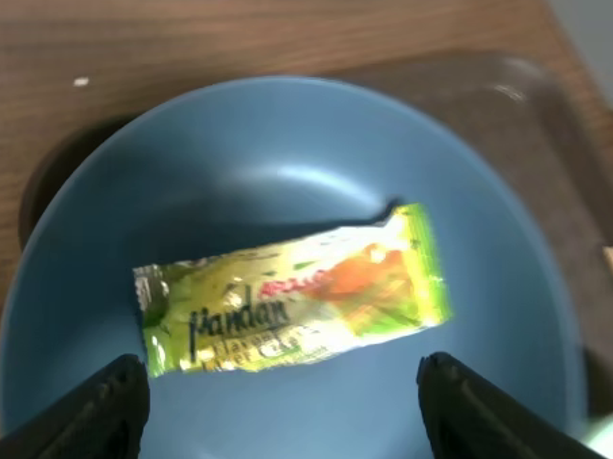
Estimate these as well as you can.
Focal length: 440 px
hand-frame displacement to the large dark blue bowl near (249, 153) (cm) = 1.4 left, 1.2 up and 12.0 forward
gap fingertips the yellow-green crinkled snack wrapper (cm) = 8.4
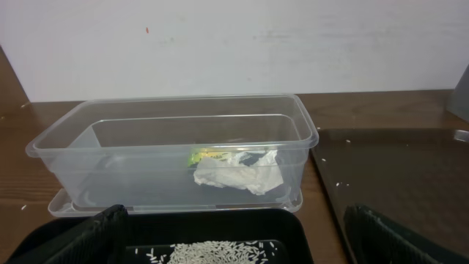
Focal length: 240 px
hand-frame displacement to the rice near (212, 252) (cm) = 2.5 left, 15.4 down and 9.9 forward
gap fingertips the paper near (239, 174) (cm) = 18.0
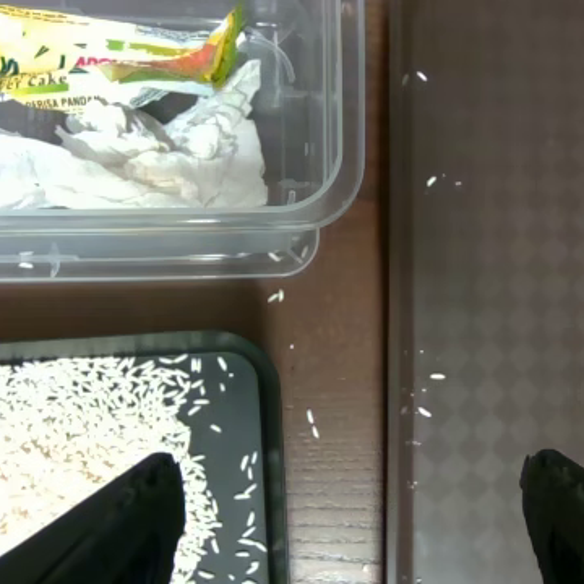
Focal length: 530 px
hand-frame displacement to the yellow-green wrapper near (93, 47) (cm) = 11.4 left, 6.8 up and 18.6 forward
